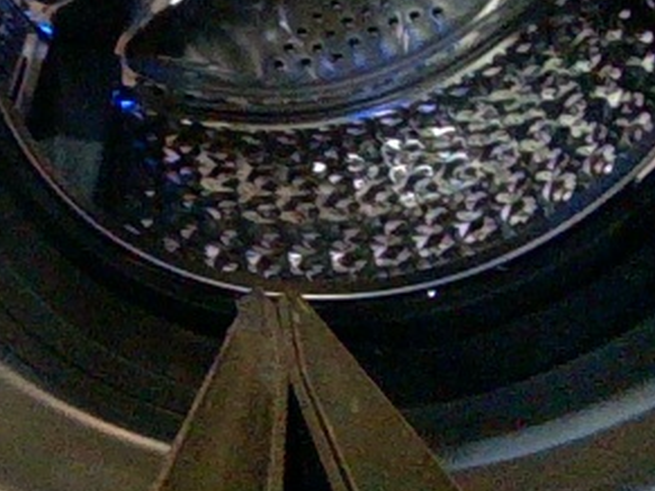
the spot at [7, 314] distance from lens (millimeters) = 331
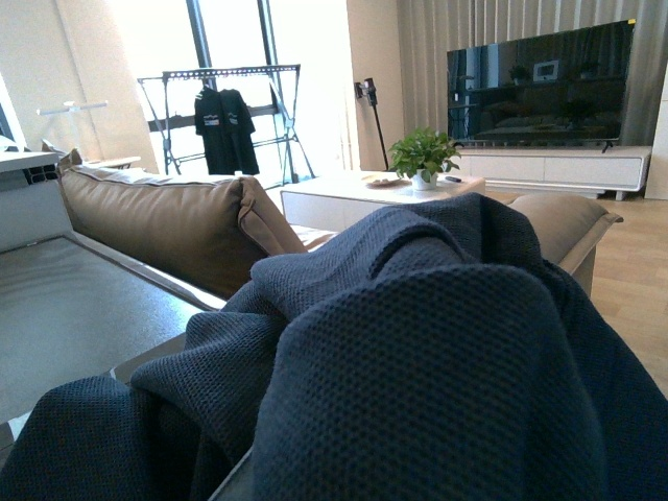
the navy knit located at [418, 365] distance from lens (millimeters) = 58
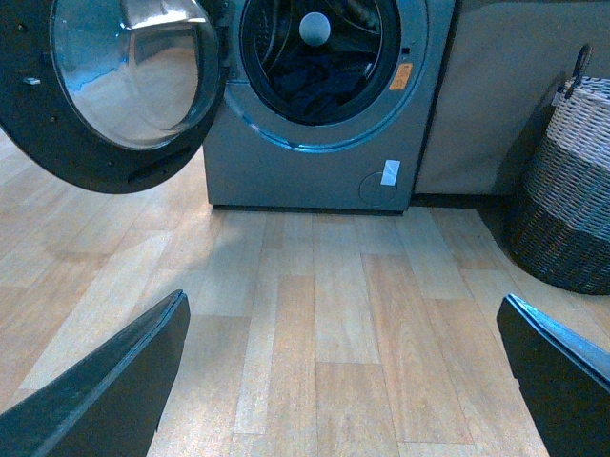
the spot at [506, 268] distance from lens (millimeters) = 1032
